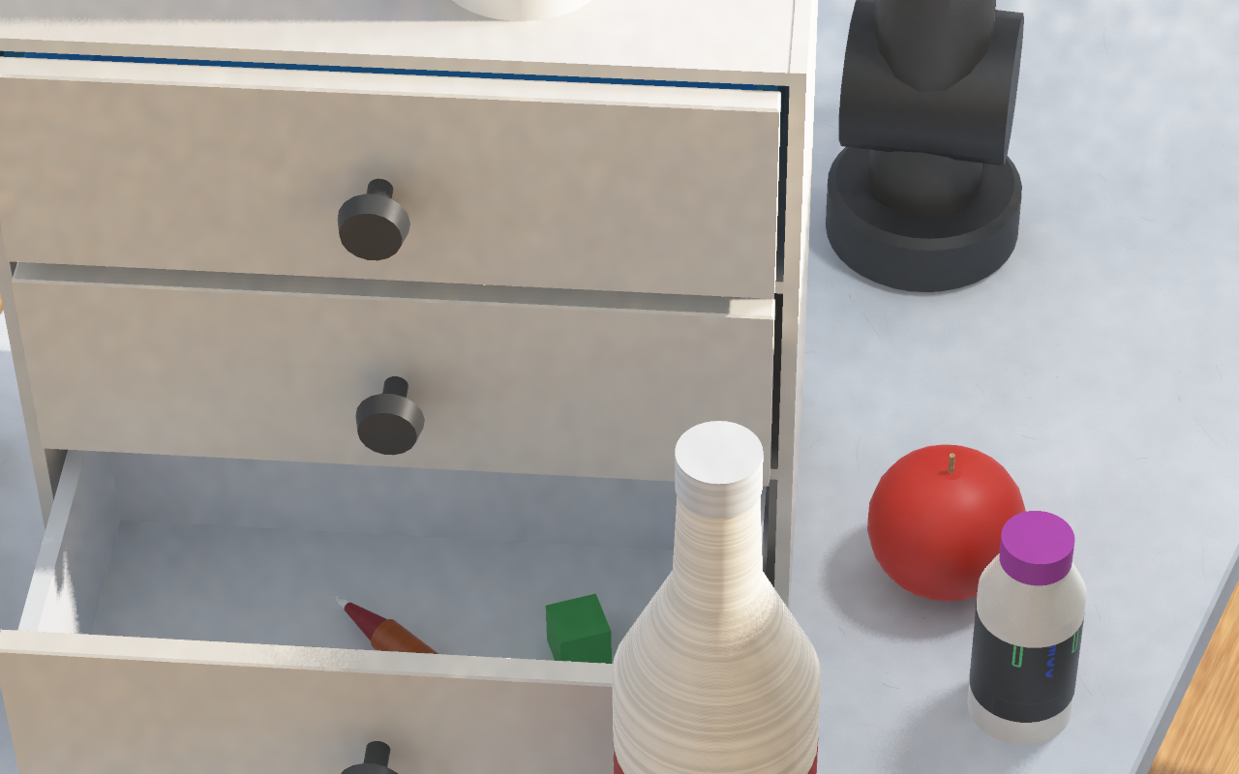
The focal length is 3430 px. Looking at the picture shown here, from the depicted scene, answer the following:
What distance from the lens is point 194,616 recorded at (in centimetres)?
150.5

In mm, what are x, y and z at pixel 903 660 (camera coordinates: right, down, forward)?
(124, 119, 1494)

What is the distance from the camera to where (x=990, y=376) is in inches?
63.76

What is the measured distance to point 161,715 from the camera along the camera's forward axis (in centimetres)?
138.7

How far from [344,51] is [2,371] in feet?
1.35

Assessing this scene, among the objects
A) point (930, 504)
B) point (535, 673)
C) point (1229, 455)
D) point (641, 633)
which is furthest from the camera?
point (1229, 455)

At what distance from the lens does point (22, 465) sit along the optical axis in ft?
5.20

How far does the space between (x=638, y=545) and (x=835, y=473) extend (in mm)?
106

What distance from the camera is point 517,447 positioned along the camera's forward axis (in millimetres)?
1408

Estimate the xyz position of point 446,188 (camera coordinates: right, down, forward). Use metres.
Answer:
(-0.066, -0.076, 1.312)

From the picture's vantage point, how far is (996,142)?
1597mm

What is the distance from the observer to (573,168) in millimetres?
1299

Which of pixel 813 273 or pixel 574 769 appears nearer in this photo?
pixel 574 769

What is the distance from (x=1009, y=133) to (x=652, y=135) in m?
0.39

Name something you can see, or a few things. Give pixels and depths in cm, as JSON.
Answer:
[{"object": "bottle", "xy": [1027, 633], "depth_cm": 141.0}]

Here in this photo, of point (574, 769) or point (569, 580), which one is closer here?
point (574, 769)

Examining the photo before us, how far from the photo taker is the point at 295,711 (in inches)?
54.25

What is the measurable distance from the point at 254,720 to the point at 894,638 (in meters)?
0.29
